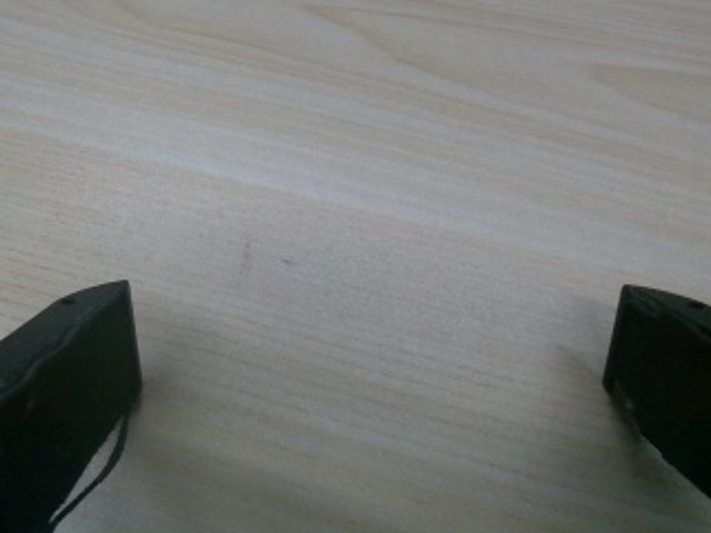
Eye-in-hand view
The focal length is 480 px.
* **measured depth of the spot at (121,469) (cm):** 10.3
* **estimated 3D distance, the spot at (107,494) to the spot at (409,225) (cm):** 9.7
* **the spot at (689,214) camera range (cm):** 14.2
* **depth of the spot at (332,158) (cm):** 14.4
